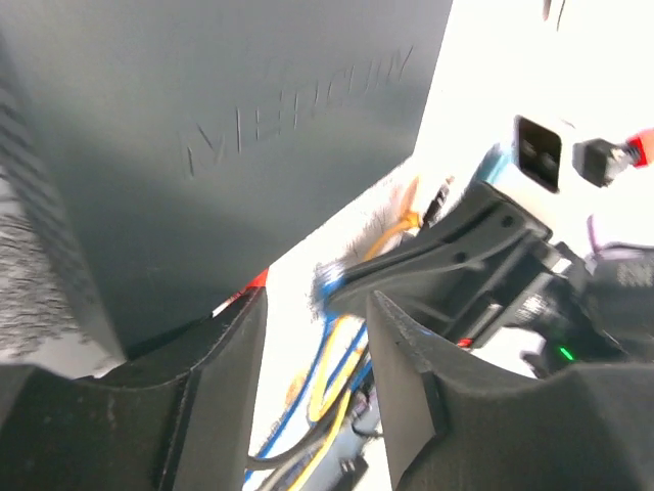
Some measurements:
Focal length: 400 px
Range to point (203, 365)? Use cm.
7.7 cm
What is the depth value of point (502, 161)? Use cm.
53.0 cm
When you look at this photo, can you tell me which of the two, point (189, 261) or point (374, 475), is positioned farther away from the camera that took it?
Point (374, 475)
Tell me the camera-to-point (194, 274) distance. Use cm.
10.9 cm
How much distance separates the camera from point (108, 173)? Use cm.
7.4 cm
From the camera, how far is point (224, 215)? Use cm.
10.7 cm
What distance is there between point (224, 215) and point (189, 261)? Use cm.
1.5 cm
